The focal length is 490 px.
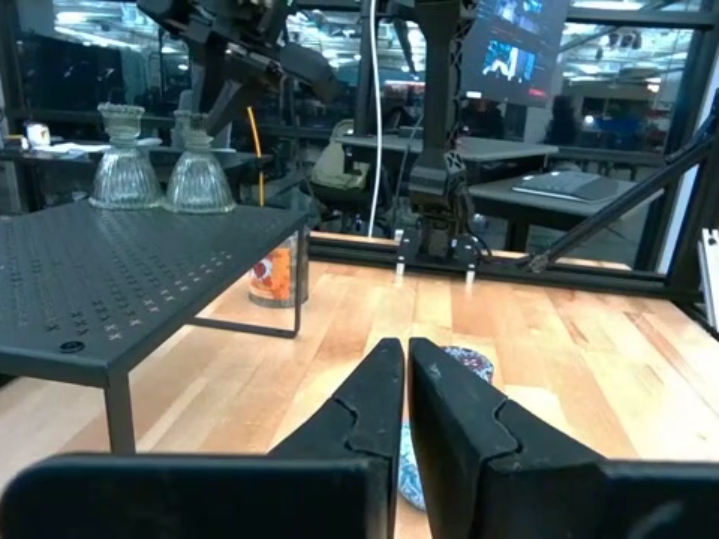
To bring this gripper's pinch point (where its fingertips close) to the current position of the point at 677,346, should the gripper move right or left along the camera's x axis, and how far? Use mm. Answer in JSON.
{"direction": "right", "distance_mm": 367}

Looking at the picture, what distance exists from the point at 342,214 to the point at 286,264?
90.85 inches

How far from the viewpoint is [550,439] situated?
0.06 m

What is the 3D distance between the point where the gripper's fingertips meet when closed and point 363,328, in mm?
454

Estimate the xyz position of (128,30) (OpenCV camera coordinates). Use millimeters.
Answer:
(-1485, -1531, 3089)

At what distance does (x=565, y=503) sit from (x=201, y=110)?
0.46 metres

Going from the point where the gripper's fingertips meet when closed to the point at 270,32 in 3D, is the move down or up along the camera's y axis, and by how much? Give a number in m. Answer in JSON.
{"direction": "up", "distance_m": 0.231}

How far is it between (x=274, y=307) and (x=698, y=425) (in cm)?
44.8

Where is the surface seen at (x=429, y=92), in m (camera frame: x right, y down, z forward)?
(0.095, -0.243, 0.666)

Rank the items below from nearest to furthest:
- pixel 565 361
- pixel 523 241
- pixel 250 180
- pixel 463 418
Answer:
pixel 463 418 → pixel 565 361 → pixel 523 241 → pixel 250 180

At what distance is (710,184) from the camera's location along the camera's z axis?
0.65 metres

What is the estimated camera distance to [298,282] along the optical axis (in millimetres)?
520

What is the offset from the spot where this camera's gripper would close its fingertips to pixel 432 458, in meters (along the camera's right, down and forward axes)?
(0.003, 0.012, -0.028)

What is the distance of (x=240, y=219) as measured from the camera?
44.7cm

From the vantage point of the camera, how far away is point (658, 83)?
305.7 cm

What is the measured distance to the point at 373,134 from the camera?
1.46 metres

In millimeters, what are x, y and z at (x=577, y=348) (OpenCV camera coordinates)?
(246, 89, 547)

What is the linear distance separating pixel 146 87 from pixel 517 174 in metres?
2.72

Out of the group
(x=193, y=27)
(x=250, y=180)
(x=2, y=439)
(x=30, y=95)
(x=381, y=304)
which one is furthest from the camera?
(x=30, y=95)

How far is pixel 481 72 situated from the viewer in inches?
48.33

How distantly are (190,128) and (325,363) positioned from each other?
0.839 feet

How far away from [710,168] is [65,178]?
2.82 meters

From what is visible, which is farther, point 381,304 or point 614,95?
point 614,95

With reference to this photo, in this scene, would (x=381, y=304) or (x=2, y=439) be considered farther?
(x=381, y=304)

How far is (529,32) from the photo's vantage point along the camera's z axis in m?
1.35

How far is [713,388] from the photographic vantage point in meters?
0.48
